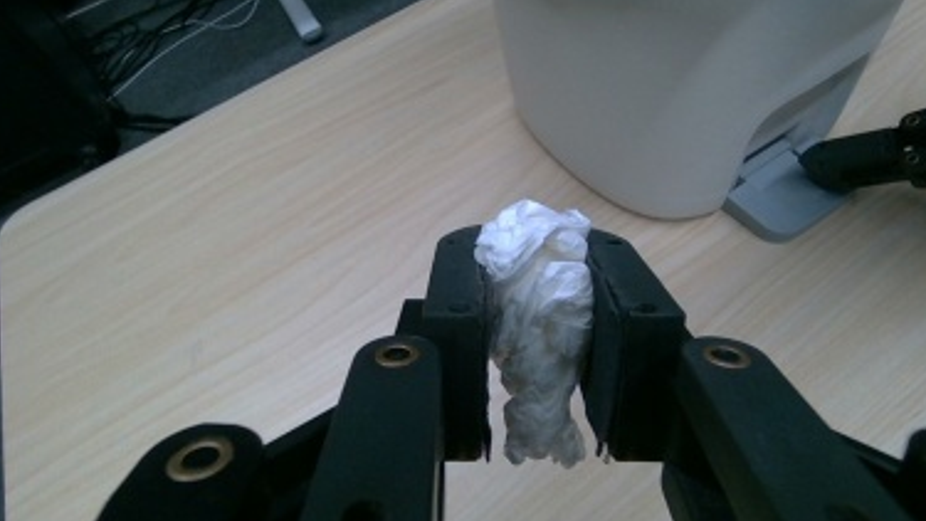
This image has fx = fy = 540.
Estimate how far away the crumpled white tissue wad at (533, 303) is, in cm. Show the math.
Real span ≈ 4.6 cm
Edges: (533, 203), (533, 458)
Span in pixels = 458 - 203 = 255 px
Distance from the camera = focal length * real span / span in pixels = 540 * 4.6 / 255 = 9.7 cm
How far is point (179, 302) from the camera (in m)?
0.322
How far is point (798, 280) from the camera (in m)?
0.265
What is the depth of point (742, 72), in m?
0.208
